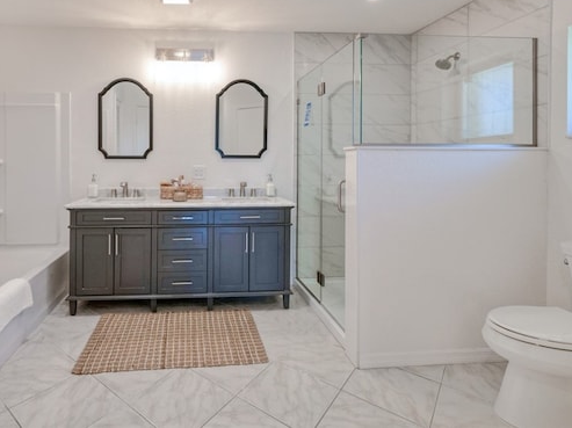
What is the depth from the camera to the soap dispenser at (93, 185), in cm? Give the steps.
Opposite edges: (93, 173), (93, 197)
Actual size across the view ≈ 20.3 cm
Size in pixels = 197 - 173 = 24 px
Focal length ≈ 400 px
Distance = focal length * actual size / size in pixels = 400 * 20.3 / 24 = 338.3 cm
